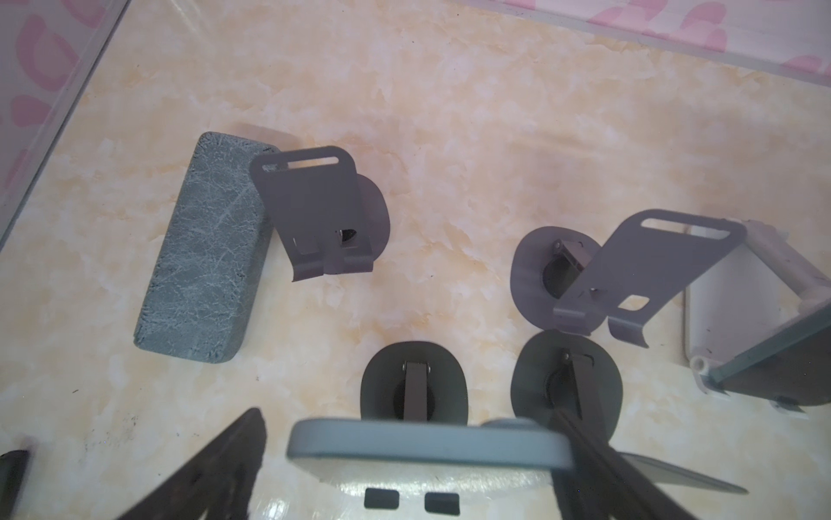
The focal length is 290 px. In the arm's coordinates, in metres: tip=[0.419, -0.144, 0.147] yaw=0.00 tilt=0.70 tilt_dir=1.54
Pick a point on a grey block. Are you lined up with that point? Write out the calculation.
Grey block: pixel (194, 315)
Going straight down, the gripper lands at: (406, 423)
Error right in the image ~ -0.147 m
Error up in the image ~ 0.040 m
Image right, in the arm's axes = (cos(yaw), sin(yaw)) = (cos(0.00), sin(0.00)) = (1.000, 0.000)
Image up, in the arm's axes = (-sin(yaw), cos(yaw)) = (0.000, 1.000)
Move = error right * image right + error up * image up = -0.147 * (1.000, 0.000) + 0.040 * (0.000, 1.000) = (-0.147, 0.040) m
Target = tip + move = (0.419, -0.144) + (-0.147, 0.040) = (0.272, -0.104) m
Distance to move = sqrt((-0.147)**2 + 0.040**2) = 0.152 m
Lined up (within 0.02 m)? 0.152 >= 0.02, so no
